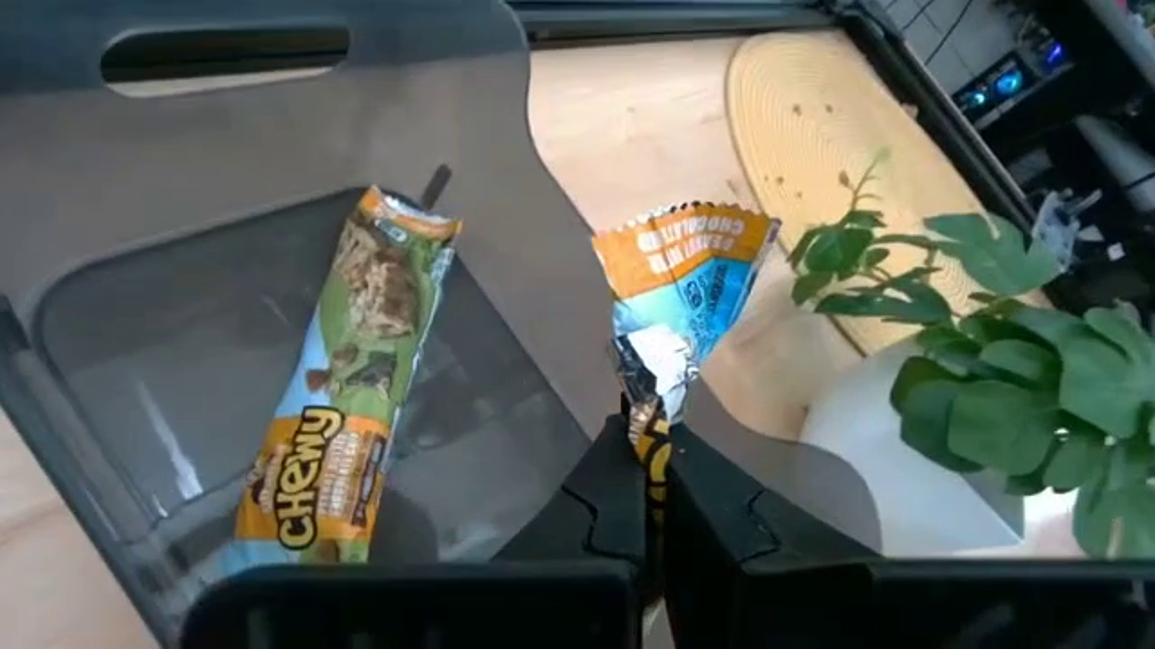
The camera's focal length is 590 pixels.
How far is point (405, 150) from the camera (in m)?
0.200
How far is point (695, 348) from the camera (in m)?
0.098
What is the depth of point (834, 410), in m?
0.262
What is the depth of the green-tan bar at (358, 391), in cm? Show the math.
Actual size ≈ 3.1 cm
Endpoints: (294, 374), (403, 404)
Apparent size = sqrt((403 - 294)^2 + (404 - 374)^2) = 113 px
Depth = focal length * actual size / apparent size = 590 * 3.1 / 113 = 16.2 cm
